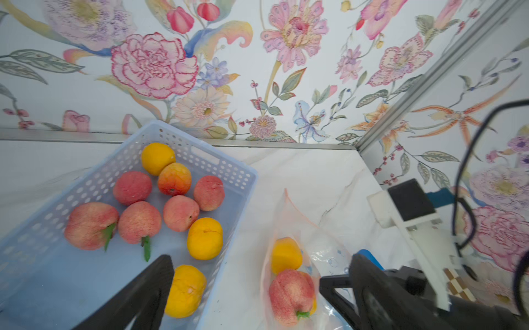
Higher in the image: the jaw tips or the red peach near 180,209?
The red peach near 180,209.
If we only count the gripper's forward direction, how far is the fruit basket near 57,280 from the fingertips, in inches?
4.0 in.
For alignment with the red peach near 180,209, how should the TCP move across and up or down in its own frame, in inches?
Left: 5.6 in; down: 5.0 in.
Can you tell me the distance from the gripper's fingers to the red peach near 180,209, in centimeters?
27.0 cm.
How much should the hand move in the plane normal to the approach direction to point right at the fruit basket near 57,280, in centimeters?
Left: 29.1 cm; down: 17.3 cm.
